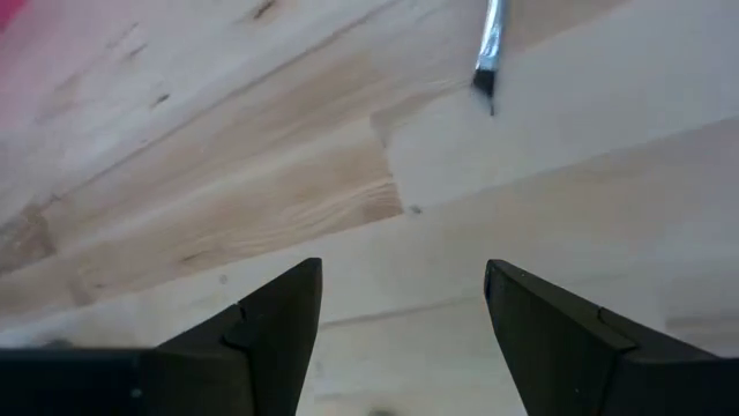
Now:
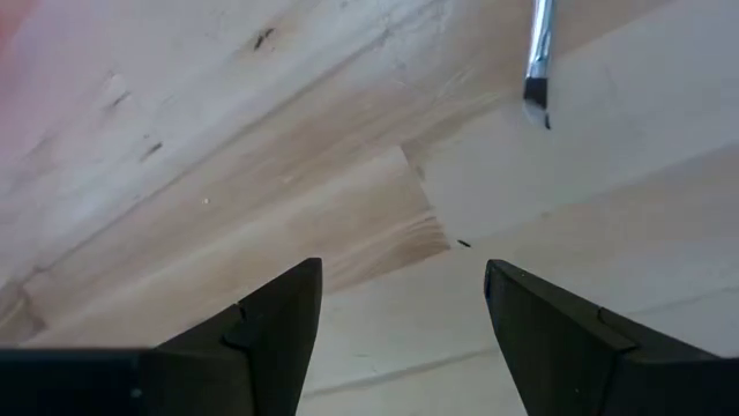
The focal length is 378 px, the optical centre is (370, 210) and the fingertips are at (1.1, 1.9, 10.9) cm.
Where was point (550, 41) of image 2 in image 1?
[499, 39]
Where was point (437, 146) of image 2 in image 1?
[402, 120]
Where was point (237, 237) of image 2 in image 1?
[229, 183]
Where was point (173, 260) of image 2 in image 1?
[172, 199]
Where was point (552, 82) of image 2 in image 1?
[500, 75]
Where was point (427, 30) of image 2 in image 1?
[404, 16]
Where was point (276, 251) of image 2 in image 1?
[262, 199]
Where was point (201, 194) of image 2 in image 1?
[200, 142]
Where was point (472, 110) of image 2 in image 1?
[435, 91]
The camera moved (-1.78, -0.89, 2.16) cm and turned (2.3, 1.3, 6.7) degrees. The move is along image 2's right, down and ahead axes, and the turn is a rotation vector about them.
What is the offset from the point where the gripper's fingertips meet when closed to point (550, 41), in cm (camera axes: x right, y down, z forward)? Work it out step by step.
In image 1: (499, 39)
Lens distortion: small
Corrected for the turn = (499, 39) rotated by (-2.3, -1.3, -6.7) degrees = (468, 45)
Disparity in x = 468 - 550 = -82 px
Pixels from centre = 468 - 370 = 98 px
Depth = (focal length × move right - pixels from centre × move ahead) / disparity = (378 × (-1.78) - 98 × 2.16) / (-82) = (-672.84 - 211.68) / (-82) = -884.52 / (-82) = 10.8 cm
Right of the camera = (x - centre x) × depth / focal length = (550 - 370) × 10.8 / 378 = 5.1 cm
Down from the camera = (y - centre y) × depth / focal length = (41 - 210) × 10.8 / 378 = -4.8 cm
Offset = (right, down, depth) - fingertips = (5.1, -4.8, 10.8) - (1.1, 1.9, 10.9) = (4.0, -6.7, -0.1) cm
If I closed now, would that point be between the fingertips? no
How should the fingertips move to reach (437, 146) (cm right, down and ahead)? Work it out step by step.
In image 1: (402, 120)
Lens distortion: small
Corrected for the turn = (402, 120) rotated by (-2.3, -1.3, -6.7) degrees = (383, 133)
Disparity in x = 383 - 437 = -54 px
Pixels from centre = 383 - 370 = 13 px
Depth = (focal length × move right - pixels from centre × move ahead) / disparity = (378 × (-1.78) - 13 × 2.16) / (-54) = (-672.84 - 28.08) / (-54) = -700.92 / (-54) = 13.0 cm
Right of the camera = (x - centre x) × depth / focal length = (437 - 370) × 13.0 / 378 = 2.3 cm
Down from the camera = (y - centre y) × depth / focal length = (146 - 210) × 13.0 / 378 = -2.2 cm
Offset = (right, down, depth) - fingertips = (2.3, -2.2, 13.0) - (1.1, 1.9, 10.9) = (1.2, -4.1, 2.1) cm
If I closed now, would that point be between the fingertips? no
